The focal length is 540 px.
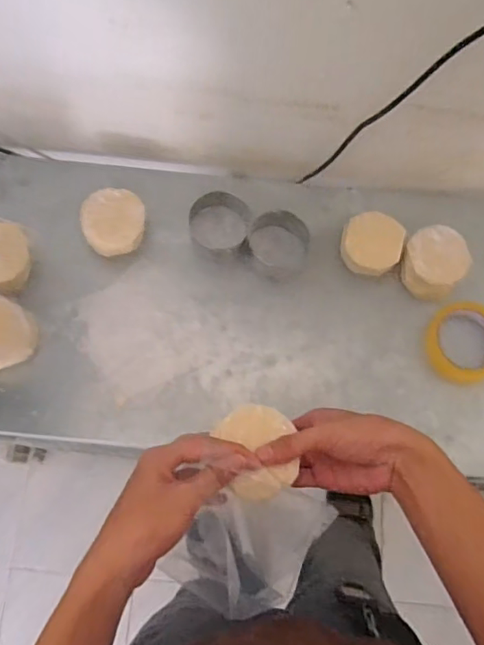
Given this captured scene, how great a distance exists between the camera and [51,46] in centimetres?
59.9

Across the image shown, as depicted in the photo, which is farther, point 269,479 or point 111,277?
point 111,277

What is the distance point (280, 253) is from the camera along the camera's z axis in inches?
29.65

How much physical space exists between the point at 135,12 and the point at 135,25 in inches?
0.58

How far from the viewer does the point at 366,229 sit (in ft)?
2.42

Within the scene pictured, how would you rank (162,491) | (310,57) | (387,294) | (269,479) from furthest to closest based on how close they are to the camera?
(387,294) → (310,57) → (269,479) → (162,491)

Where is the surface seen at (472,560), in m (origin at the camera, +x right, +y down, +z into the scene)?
(0.170, 0.176, 0.419)

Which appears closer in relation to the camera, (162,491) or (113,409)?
(162,491)

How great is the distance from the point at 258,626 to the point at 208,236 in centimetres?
47.1

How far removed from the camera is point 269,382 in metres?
0.71

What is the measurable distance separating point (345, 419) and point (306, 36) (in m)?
0.39

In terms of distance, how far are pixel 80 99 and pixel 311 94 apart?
0.984ft

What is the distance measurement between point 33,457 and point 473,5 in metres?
1.30

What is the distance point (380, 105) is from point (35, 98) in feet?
1.44

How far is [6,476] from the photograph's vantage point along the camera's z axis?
1386 millimetres

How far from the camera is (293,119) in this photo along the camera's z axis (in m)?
0.68

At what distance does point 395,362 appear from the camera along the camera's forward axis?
0.73m

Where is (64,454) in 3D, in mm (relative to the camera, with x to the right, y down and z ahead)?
(-454, 337, 1383)

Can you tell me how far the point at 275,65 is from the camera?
604 mm

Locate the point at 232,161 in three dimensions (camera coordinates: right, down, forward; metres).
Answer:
(-0.014, -0.235, 0.783)

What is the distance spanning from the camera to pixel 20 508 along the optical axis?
139.1 cm

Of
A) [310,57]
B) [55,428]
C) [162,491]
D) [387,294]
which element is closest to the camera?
[162,491]

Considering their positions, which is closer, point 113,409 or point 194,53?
point 194,53
